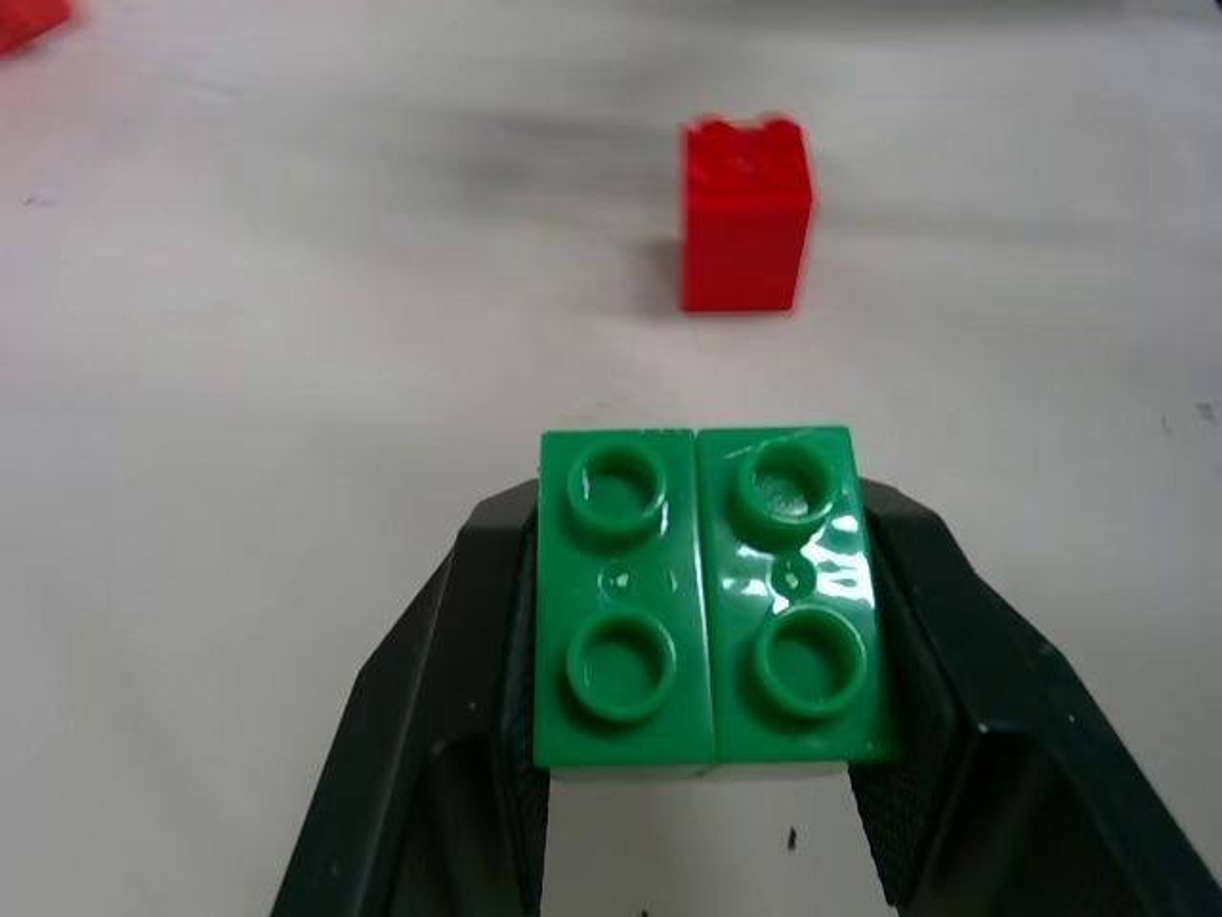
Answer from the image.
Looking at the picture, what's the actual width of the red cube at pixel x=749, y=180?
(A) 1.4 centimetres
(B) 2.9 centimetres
(B)

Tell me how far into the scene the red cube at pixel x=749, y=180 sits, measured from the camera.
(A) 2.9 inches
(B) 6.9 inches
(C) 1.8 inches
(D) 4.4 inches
(B)

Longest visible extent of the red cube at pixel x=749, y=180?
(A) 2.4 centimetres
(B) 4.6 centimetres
(B)

